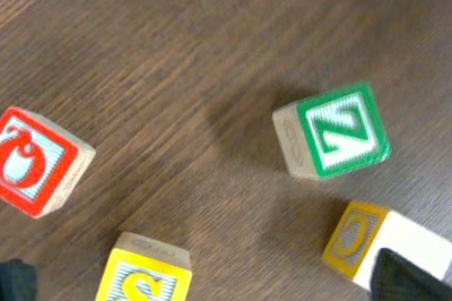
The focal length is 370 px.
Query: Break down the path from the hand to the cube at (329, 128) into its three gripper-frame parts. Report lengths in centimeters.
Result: 5.3 centimetres to the right, then 1.9 centimetres up, then 5.5 centimetres forward
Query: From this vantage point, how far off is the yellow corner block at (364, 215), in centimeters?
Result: 15.1 centimetres
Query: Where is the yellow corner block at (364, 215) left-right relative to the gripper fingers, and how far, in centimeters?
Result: 7.3 centimetres to the right
